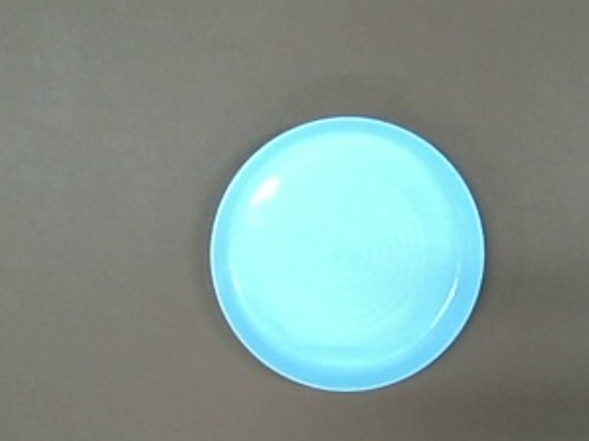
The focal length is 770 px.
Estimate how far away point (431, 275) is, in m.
0.534
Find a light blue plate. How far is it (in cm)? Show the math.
Position in the image: (348, 250)
Edge pixels: (347, 117), (347, 390)
Apparent span = 390 - 117 = 273 px
Actual span ~ 18.6 cm
Depth = focal length * actual span / apparent span = 770 * 18.6 / 273 = 52.5 cm
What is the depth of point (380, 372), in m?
0.540
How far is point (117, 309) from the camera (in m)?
0.541
